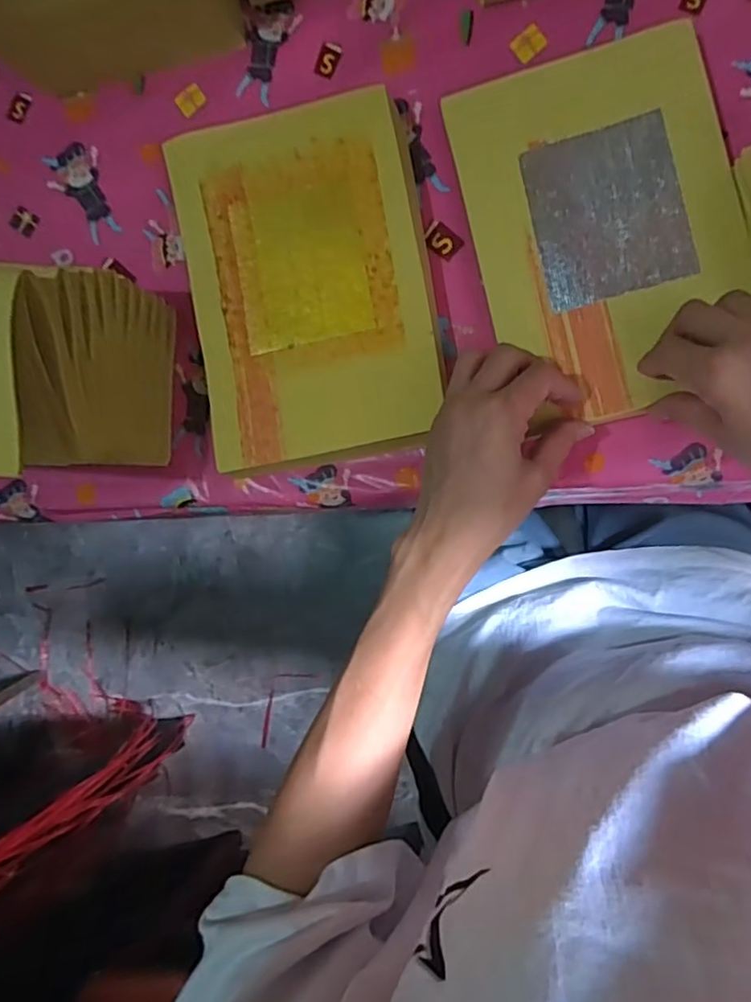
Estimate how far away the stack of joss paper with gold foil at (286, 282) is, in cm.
41.4
